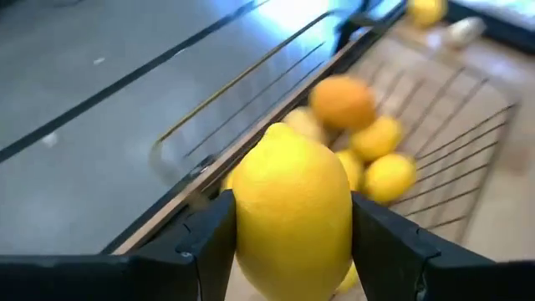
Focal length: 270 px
I'm curious how wide the orange fruit seen at (343, 97) is. In centimetres, please. Tell me briefly.
About 7.3 centimetres, judging by the image.

Tell me how far it is between the yellow lemon seen at (290, 186) and the orange fruit seen at (343, 97). In centimetres, please. Answer in a sentence.
I'd say 24.7 centimetres.

closest to cam between the yellow lemon seen at (290, 186) and the orange fruit seen at (343, 97)? Answer in a sentence.
It looks like the yellow lemon is nearer.

